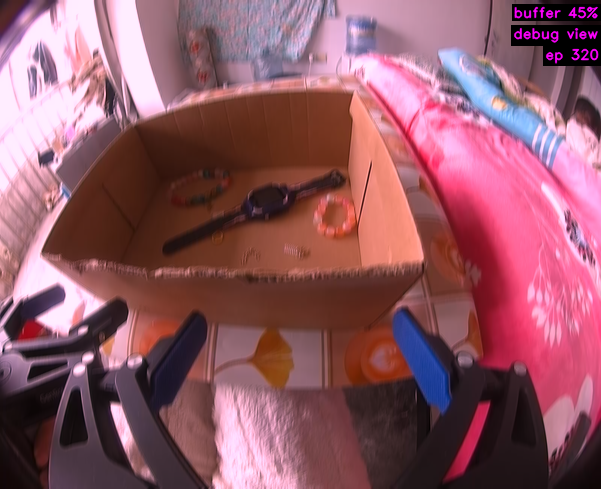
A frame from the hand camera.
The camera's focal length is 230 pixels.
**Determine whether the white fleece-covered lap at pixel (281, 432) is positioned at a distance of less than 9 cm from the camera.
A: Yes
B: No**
B: No

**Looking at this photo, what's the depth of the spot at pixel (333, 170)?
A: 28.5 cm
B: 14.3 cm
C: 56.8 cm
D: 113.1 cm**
A: 28.5 cm

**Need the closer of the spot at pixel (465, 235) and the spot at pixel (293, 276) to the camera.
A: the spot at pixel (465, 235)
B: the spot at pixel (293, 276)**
B: the spot at pixel (293, 276)

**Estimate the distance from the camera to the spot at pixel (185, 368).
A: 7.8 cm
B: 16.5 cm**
A: 7.8 cm

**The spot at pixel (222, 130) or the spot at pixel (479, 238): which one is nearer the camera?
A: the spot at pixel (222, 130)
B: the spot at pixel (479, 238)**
B: the spot at pixel (479, 238)

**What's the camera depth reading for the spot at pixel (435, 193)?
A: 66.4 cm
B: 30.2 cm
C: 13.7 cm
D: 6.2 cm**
B: 30.2 cm

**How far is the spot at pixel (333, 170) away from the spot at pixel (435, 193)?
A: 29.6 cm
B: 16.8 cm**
B: 16.8 cm

